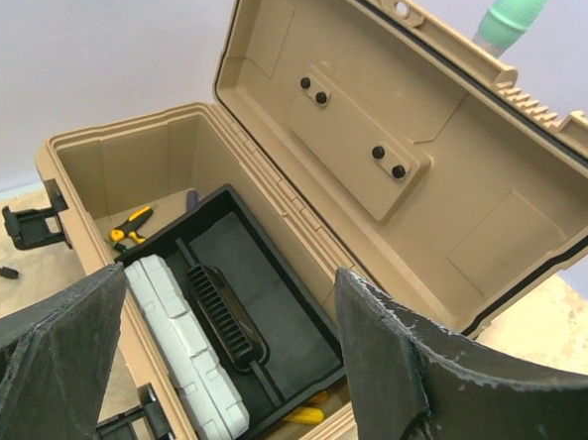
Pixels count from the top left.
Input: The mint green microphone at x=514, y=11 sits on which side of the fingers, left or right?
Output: Easy: right.
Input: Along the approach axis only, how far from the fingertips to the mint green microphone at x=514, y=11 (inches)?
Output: 13.6in from the fingertips.
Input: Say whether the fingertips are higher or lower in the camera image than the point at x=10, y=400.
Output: In the camera image, the fingertips appear higher than the point at x=10, y=400.
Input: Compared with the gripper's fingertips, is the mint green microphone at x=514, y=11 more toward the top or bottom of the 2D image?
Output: The mint green microphone at x=514, y=11 is nearer the top of the 2D image than the gripper's fingertips.
